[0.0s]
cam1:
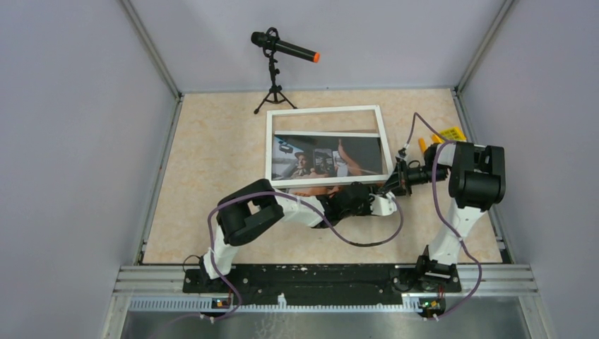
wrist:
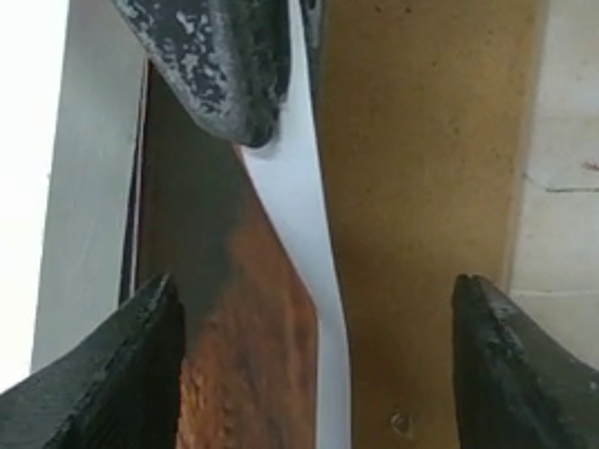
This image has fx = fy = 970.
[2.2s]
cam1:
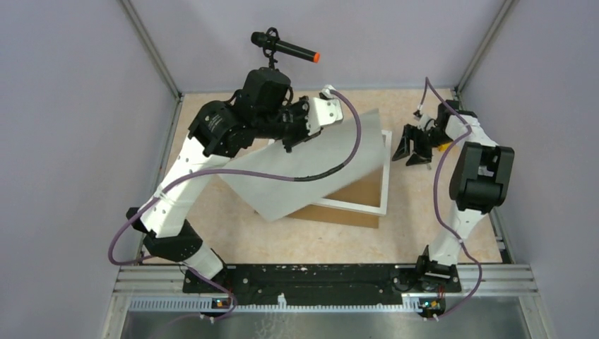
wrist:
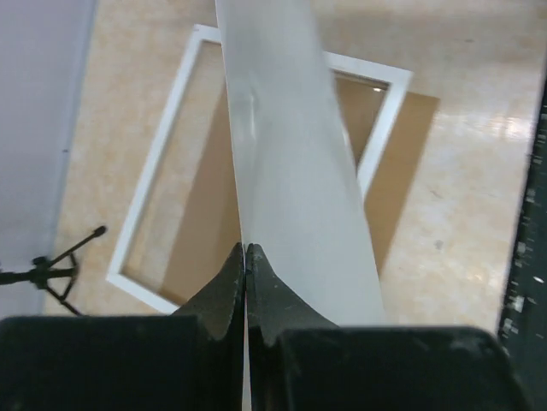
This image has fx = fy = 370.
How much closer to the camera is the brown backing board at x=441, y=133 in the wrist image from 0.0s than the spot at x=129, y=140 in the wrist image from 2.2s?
458 millimetres
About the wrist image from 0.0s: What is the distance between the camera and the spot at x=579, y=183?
~149 millimetres
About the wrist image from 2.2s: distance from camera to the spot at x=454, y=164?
~482 millimetres
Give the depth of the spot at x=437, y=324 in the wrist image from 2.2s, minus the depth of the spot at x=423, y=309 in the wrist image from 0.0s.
314 millimetres
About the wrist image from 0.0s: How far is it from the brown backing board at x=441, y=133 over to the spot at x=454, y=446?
~52 millimetres
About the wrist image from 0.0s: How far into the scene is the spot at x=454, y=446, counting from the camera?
~160 millimetres
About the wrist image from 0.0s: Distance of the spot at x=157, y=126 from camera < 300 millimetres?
yes
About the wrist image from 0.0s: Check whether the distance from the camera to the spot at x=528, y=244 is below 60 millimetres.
no
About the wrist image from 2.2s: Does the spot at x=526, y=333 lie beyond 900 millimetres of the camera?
no
